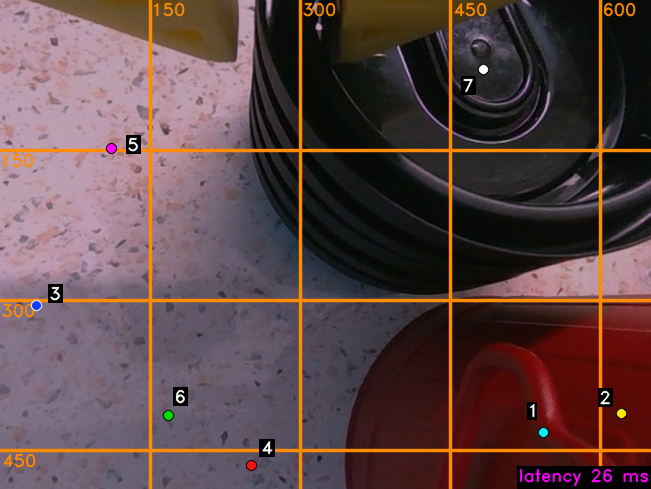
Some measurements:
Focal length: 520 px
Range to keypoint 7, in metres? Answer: 0.109 m
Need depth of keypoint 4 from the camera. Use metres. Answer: 0.136 m
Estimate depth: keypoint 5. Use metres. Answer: 0.137 m
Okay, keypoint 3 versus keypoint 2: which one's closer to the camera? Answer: keypoint 2
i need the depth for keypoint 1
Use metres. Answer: 0.065 m
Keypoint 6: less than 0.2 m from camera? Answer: yes
